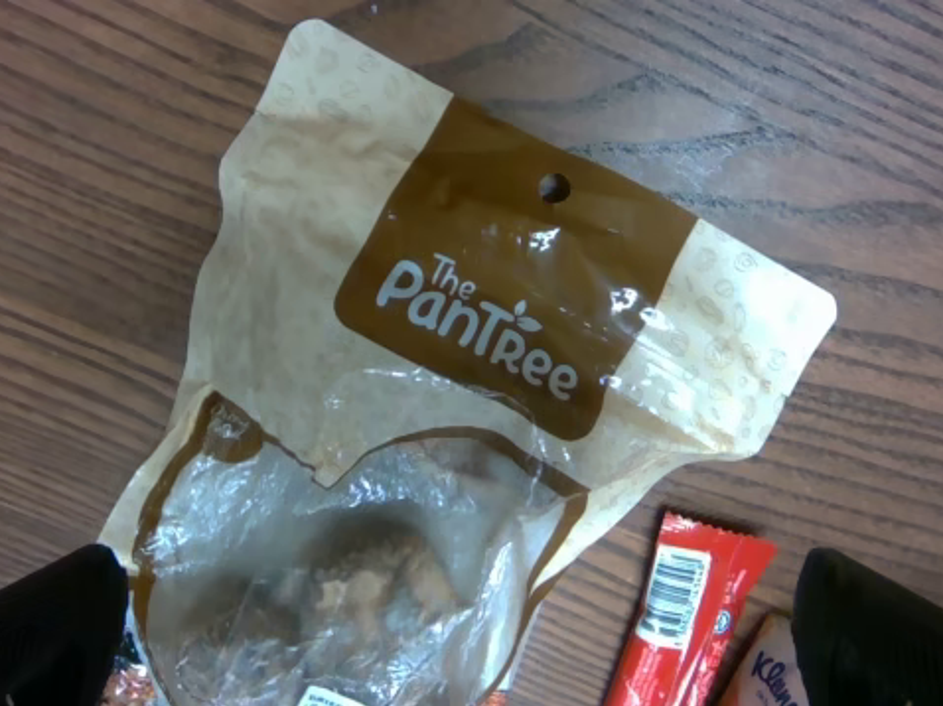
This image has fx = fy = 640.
Looking at the image, does the printed barcode at 679,570 sit to the right of the end effector? Return a boolean.
True
Looking at the image, does the tan PanTree snack bag at 492,338 sit to the right of the end effector? Return a boolean.
True
What's the distance from my viewpoint to the printed barcode at 679,570? [cm]
~18.9 centimeters.
